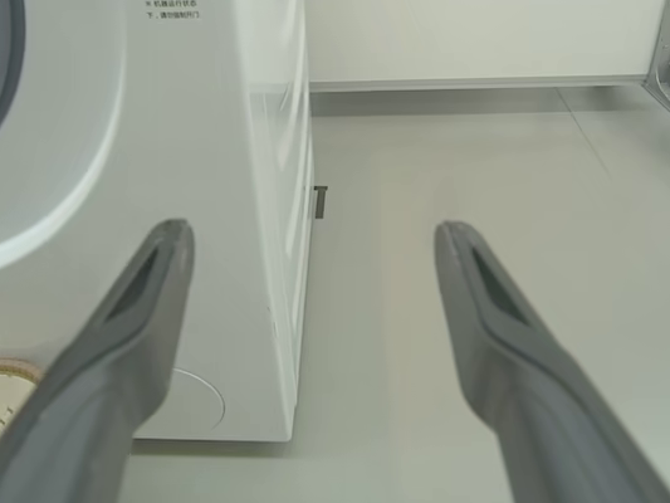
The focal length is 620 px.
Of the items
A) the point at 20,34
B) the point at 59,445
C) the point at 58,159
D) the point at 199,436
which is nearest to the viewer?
the point at 59,445

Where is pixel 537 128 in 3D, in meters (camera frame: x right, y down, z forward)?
(0.337, -0.203, 1.037)

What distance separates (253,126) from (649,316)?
55.9cm

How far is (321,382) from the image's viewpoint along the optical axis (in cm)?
64.5

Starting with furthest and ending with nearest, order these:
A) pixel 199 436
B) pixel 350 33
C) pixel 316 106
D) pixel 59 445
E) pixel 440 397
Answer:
pixel 316 106 > pixel 350 33 > pixel 440 397 > pixel 199 436 > pixel 59 445

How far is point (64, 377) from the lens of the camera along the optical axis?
0.236 ft

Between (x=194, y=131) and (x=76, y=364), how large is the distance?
29.3 cm

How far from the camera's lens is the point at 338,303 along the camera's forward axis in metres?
0.728

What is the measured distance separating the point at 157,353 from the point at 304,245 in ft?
2.081

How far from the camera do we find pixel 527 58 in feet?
3.284

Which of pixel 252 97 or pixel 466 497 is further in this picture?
pixel 466 497

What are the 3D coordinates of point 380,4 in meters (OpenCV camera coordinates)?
(0.071, -0.379, 0.923)

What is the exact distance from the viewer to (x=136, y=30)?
1.011ft

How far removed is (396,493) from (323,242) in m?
0.343

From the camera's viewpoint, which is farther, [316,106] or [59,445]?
[316,106]

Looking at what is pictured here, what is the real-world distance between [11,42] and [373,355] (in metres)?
0.471

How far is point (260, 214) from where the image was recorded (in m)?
0.394

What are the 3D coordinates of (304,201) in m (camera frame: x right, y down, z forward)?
(-0.035, -0.056, 0.715)

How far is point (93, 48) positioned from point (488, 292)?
31.1 centimetres

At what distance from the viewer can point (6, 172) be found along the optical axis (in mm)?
391

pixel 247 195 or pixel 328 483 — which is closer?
pixel 247 195

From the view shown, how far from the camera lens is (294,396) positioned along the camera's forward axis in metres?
0.579

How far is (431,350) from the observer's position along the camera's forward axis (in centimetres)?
68.0
